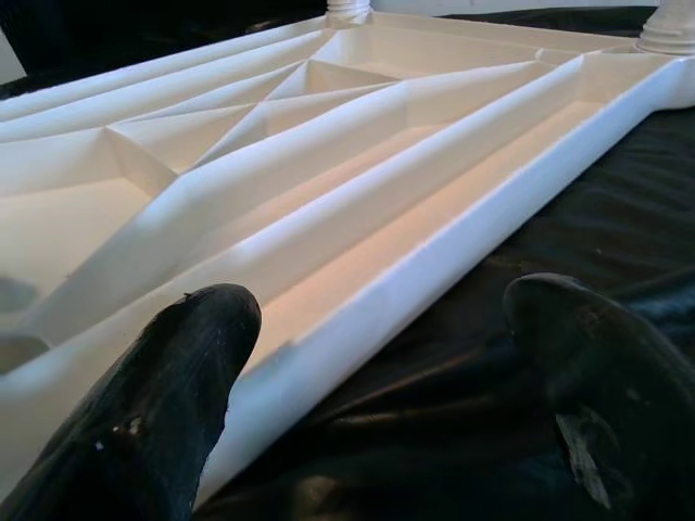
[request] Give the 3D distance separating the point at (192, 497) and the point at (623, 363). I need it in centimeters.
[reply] 7.3 cm
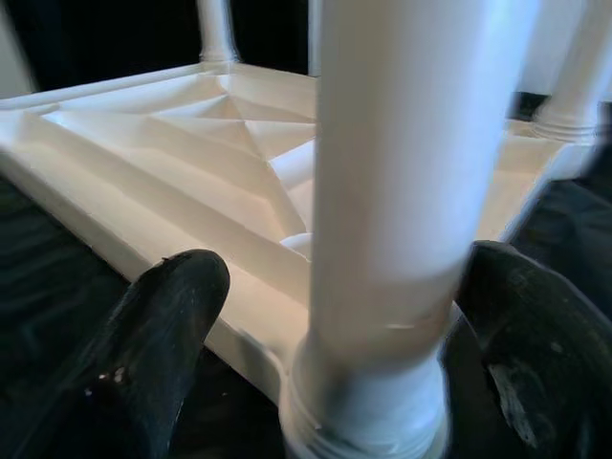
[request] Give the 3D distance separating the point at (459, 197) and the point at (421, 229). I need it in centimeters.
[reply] 0.9 cm
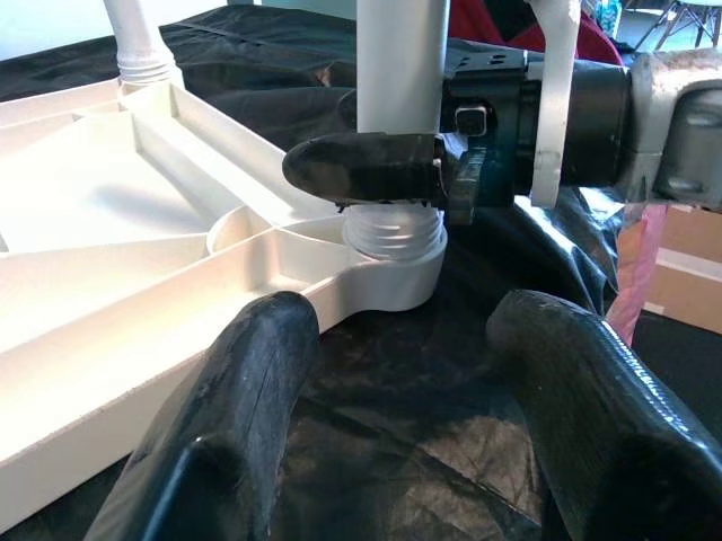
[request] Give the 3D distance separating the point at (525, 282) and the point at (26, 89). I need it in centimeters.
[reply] 45.2 cm
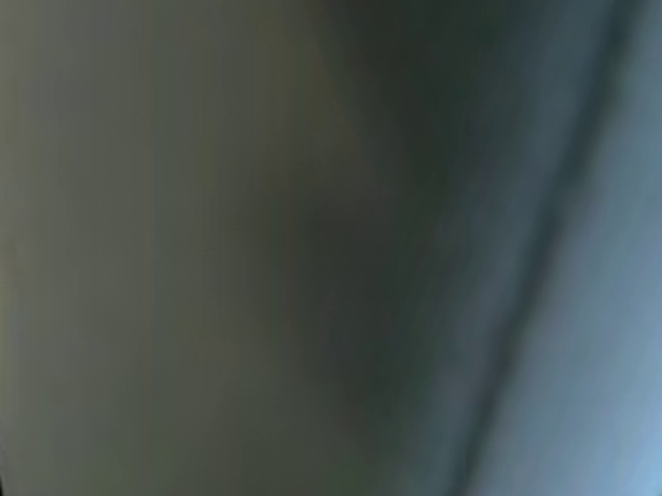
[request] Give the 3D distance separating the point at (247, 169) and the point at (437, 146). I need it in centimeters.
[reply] 1.0 cm
